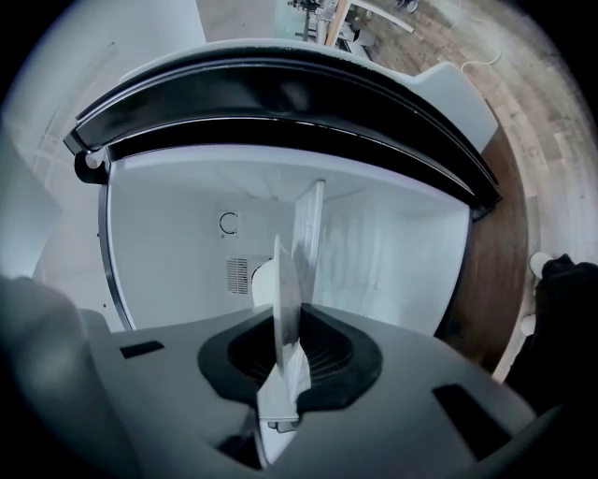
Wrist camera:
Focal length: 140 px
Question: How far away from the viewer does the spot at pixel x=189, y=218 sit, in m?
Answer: About 0.264 meters.

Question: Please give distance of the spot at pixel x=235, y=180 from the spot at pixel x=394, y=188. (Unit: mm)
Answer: About 154 millimeters.

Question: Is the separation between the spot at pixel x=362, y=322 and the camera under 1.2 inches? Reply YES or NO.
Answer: NO.

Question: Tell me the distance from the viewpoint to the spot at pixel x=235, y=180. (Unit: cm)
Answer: About 13.0 centimeters.

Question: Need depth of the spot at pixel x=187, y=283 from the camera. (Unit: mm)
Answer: About 284 millimeters.

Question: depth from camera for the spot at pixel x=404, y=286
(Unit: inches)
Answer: About 8.8 inches.

